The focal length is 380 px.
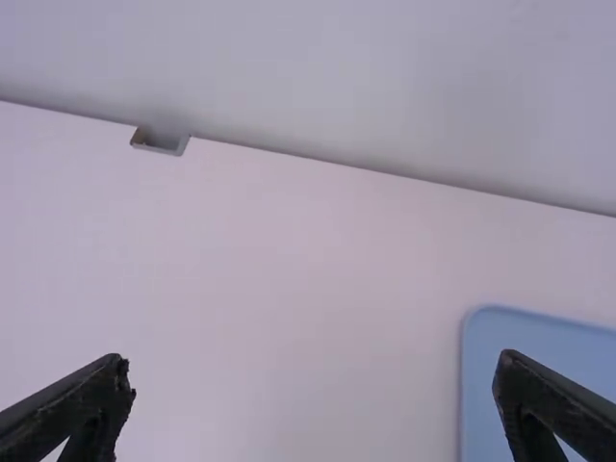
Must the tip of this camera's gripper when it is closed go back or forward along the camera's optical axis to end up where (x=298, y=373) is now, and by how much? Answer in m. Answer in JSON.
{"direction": "forward", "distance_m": 0.243}

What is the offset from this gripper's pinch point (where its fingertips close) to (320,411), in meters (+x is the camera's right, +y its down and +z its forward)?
(0.009, 0.117, 0.230)

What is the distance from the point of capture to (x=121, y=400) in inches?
3.64

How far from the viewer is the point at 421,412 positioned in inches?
12.98

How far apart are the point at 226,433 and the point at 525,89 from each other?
403 mm

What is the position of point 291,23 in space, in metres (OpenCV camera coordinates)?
(-0.016, -0.189, 0.334)

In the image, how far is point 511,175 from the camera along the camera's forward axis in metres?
0.442

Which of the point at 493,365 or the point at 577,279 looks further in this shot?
the point at 577,279

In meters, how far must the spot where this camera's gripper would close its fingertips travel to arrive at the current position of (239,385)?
0.262

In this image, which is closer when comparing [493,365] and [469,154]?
[493,365]

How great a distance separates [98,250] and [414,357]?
32.7 cm

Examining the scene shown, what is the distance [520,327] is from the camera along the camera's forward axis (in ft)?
1.199

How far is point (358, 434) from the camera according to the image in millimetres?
319

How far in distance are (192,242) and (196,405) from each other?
6.18 inches

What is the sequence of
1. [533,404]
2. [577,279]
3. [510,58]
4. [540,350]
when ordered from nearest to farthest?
[533,404] → [510,58] → [540,350] → [577,279]

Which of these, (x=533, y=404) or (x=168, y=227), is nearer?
(x=533, y=404)

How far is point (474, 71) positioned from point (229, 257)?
0.291 m

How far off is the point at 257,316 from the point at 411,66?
0.274 metres

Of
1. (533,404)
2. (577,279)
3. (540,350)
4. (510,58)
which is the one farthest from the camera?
(577,279)

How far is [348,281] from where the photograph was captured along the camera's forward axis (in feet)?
1.252

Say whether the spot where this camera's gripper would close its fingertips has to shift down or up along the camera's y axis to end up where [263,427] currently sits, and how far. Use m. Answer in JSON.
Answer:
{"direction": "down", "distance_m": 0.127}

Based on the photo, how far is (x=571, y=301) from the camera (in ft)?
1.268

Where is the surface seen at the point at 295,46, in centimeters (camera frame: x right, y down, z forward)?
(-1.3, -17.7, 35.3)

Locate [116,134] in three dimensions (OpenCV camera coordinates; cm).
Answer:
(-23.1, -12.1, 44.9)

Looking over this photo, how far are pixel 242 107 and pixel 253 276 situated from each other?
0.197 meters

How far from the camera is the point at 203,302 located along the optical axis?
362 mm

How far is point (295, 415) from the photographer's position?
322mm
